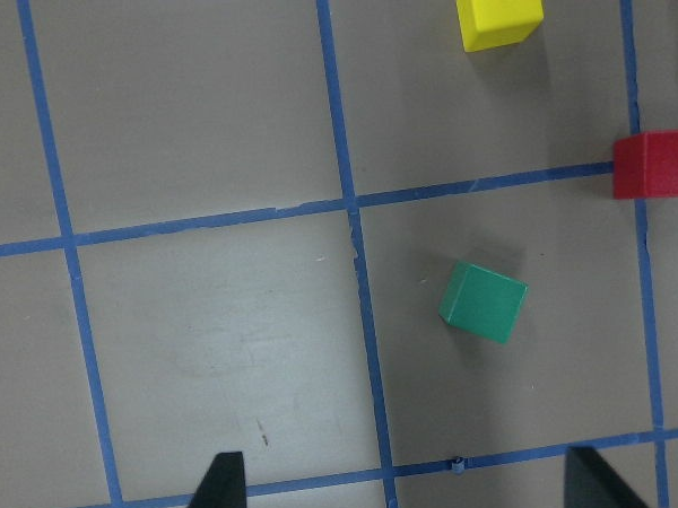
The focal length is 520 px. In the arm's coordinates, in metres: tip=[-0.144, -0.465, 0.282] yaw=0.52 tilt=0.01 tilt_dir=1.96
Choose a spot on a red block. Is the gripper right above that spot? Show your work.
Red block: at (657, 164)
Going straight down, the gripper lands at: (374, 308)
Gap right in the image ≈ 0.208 m
Gap up in the image ≈ 0.115 m
Image right, in the arm's axes = (cos(yaw), sin(yaw)) = (cos(0.52), sin(0.52)) = (0.868, 0.497)
Image up, in the arm's axes = (-sin(yaw), cos(yaw)) = (-0.497, 0.868)
Move = gap right * image right + gap up * image up = 0.208 * (0.868, 0.497) + 0.115 * (-0.497, 0.868) = (0.123, 0.203) m
Target = tip + move = (-0.144, -0.465) + (0.123, 0.203) = (-0.021, -0.262) m
Distance to move = sqrt(0.123^2 + 0.203^2) = 0.237 m
Lined up (within 0.02 m)? 0.237 >= 0.02, so no
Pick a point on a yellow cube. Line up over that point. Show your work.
Yellow cube: at (490, 23)
Going straight down, the gripper lands at: (374, 308)
Gap right in the image ≈ 0.085 m
Gap up in the image ≈ 0.216 m
Image right, in the arm's axes = (cos(yaw), sin(yaw)) = (cos(0.52), sin(0.52)) = (0.868, 0.497)
Image up, in the arm's axes = (-sin(yaw), cos(yaw)) = (-0.497, 0.868)
Move = gap right * image right + gap up * image up = 0.085 * (0.868, 0.497) + 0.216 * (-0.497, 0.868) = (-0.034, 0.230) m
Target = tip + move = (-0.144, -0.465) + (-0.034, 0.230) = (-0.178, -0.235) m
Distance to move = sqrt((-0.034)^2 + 0.230^2) = 0.232 m
Lined up already (within 0.02 m)? 0.232 >= 0.02, so no
